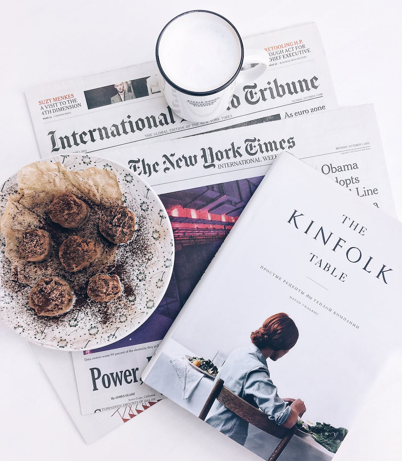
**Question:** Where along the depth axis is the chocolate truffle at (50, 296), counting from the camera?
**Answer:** Around 47.3 centimetres.

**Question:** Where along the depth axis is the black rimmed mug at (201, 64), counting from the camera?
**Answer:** Around 44.8 centimetres.

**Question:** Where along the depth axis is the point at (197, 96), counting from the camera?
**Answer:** Around 44.8 centimetres.

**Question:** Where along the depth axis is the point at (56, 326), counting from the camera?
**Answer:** Around 48.9 centimetres.

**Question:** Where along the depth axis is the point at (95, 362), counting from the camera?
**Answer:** Around 51.1 centimetres.

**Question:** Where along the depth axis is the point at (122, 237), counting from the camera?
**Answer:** Around 48.4 centimetres.

